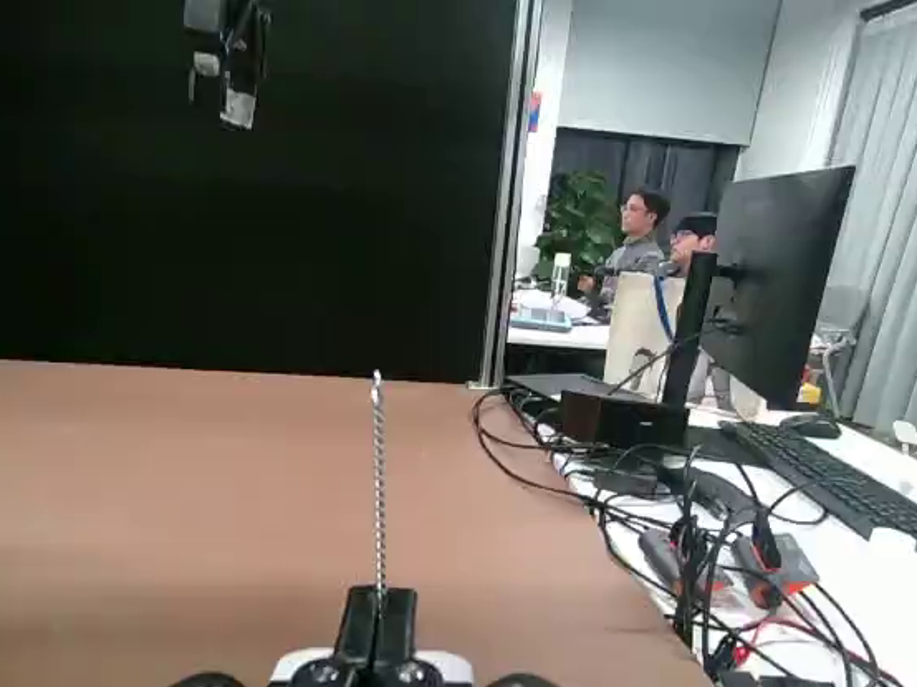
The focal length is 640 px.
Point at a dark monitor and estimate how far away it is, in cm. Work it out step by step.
Position in the image: (783, 272)
Opposite edges: (738, 380), (791, 174)
Apparent span = √((791 − 738)² + (380 − 174)²) = 213 px
Real span ≈ 31.0 cm
Distance from the camera = focal length × real span ÷ apparent span = 640 × 31.0 ÷ 213 = 93.1 cm
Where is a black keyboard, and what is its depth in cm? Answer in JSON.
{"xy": [841, 475], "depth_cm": 96.3}
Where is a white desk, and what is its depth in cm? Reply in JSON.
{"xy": [866, 578], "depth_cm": 70.4}
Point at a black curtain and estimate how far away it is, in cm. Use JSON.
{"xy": [222, 247], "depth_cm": 123.7}
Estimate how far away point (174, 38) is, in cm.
112.9
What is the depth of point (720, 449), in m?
1.08
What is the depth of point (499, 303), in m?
1.31
